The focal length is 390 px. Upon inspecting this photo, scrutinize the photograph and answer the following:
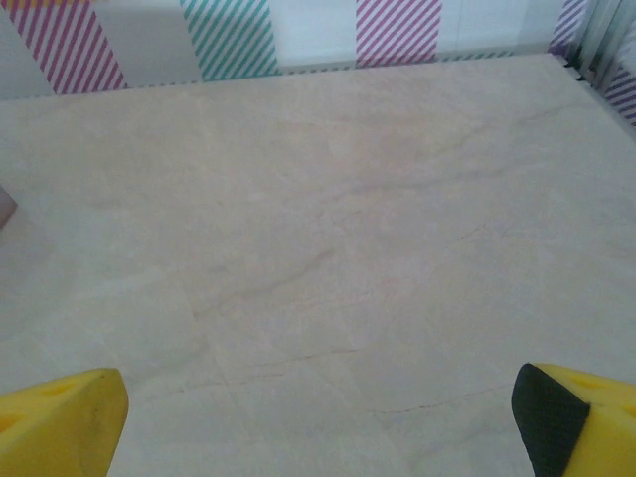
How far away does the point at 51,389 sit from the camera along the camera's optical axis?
0.263ft

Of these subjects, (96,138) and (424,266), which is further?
(96,138)

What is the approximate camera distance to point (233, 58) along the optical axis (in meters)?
0.43

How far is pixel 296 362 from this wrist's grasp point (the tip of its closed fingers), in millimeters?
118

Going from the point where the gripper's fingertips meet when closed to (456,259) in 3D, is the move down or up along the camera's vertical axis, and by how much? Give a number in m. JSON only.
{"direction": "up", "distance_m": 0.023}

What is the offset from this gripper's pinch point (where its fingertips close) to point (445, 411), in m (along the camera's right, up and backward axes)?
(0.061, -0.047, -0.092)

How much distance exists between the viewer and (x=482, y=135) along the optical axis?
322 mm

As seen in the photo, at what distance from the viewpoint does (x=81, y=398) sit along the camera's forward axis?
7.8 centimetres

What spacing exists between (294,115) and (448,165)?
148 millimetres

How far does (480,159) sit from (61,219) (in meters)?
0.32

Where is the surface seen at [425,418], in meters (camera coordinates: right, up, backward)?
(0.053, -0.084, -0.183)

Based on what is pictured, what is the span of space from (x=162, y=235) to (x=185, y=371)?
0.11 meters

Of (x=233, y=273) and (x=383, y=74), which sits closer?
(x=233, y=273)

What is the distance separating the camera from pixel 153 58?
422 mm

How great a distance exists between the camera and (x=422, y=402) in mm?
188

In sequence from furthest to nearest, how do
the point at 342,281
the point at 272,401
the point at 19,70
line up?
the point at 19,70 → the point at 342,281 → the point at 272,401

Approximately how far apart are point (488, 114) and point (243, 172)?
0.715ft

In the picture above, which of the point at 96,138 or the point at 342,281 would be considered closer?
the point at 342,281

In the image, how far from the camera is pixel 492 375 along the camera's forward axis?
19.4cm

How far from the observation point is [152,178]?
1.042 feet

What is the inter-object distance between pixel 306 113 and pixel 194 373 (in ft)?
0.82

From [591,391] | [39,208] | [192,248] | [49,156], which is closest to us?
[591,391]

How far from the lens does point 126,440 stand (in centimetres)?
18.7

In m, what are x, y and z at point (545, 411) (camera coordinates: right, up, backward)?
(0.049, -0.036, -0.082)

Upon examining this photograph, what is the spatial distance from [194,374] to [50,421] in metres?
0.14

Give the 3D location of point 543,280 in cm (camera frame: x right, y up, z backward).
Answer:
(13.5, -2.4, -22.7)

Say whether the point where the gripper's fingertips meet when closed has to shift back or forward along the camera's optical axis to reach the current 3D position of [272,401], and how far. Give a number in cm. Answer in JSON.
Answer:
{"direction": "forward", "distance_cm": 10.1}
